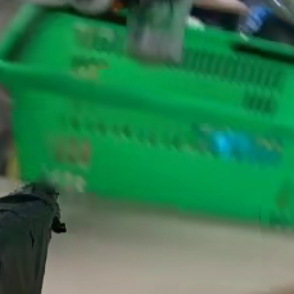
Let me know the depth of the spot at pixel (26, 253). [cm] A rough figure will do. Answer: The camera is 8 cm from the spot at pixel (26, 253).
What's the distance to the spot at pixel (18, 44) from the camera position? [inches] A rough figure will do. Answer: Close to 21 in.
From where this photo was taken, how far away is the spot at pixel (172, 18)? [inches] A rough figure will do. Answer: Roughly 19 in from the viewpoint.
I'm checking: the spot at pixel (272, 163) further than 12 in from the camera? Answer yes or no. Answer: yes
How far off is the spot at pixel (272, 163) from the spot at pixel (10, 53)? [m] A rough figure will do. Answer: Approximately 0.27 m.
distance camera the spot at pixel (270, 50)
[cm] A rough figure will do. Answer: That's 70 cm.
